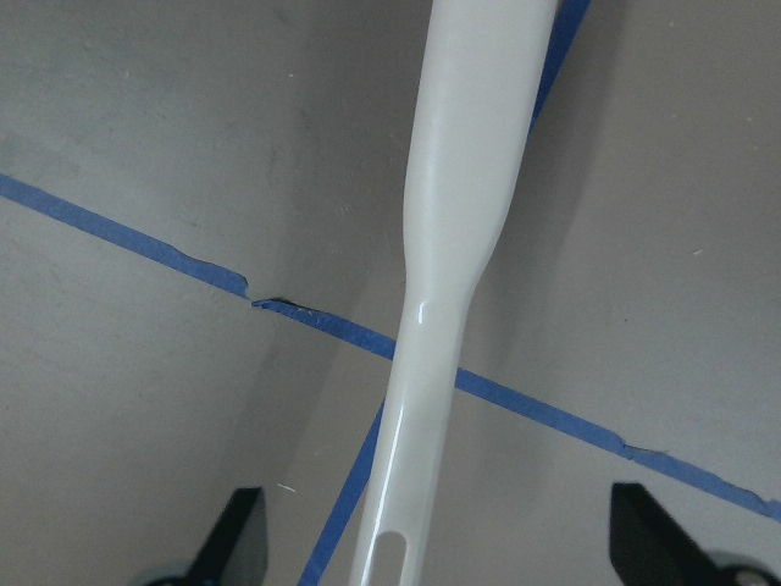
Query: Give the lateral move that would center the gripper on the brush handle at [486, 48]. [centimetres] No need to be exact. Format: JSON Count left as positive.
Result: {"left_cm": -2}
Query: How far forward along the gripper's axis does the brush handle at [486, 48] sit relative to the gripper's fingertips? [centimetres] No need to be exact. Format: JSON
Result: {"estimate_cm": 3}
